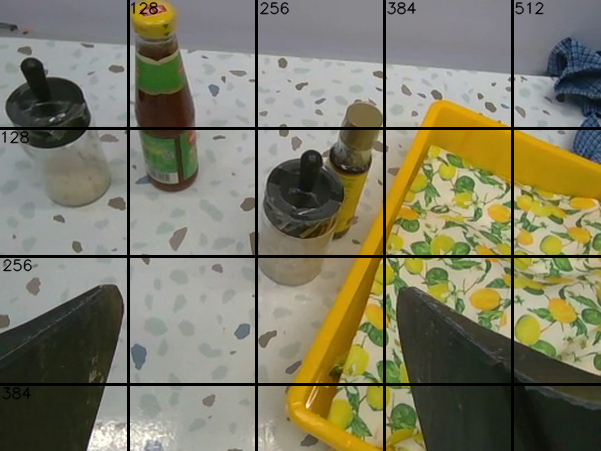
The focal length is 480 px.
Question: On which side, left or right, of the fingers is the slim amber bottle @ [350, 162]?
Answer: right

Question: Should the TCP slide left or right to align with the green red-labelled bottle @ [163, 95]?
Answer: left

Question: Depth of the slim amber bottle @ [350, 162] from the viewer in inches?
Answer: 15.2

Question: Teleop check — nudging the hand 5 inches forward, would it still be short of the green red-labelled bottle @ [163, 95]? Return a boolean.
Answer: True

